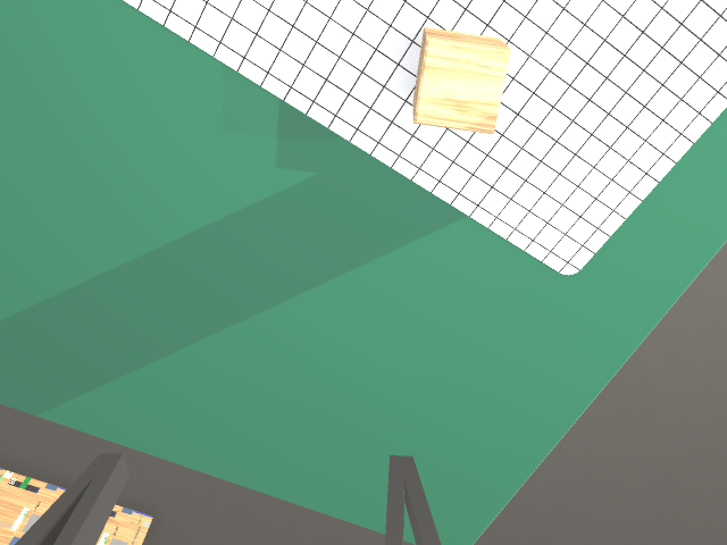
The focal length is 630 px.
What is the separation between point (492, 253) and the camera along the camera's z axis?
37.8 centimetres

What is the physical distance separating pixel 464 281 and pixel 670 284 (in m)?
0.13

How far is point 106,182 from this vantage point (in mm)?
369

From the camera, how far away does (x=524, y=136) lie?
342 mm

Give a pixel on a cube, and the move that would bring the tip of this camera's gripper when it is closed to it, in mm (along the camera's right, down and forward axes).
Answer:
[460, 81], offset (63, -121, 186)

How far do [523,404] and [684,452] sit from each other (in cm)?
114.7

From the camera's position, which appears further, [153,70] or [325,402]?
[325,402]

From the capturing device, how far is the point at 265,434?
45.6cm

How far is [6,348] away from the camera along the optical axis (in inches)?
16.91

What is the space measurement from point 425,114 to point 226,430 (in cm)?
27.5

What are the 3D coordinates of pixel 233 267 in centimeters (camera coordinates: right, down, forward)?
(-7.9, -0.3, 39.2)

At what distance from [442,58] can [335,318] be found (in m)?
0.18

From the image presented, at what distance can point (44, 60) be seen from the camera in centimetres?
33.9

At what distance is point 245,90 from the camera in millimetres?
340

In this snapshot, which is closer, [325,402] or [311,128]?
[311,128]

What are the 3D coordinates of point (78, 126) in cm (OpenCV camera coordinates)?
(-15.4, -7.9, 35.5)

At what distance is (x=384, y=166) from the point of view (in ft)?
1.17

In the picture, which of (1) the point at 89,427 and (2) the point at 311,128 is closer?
(2) the point at 311,128
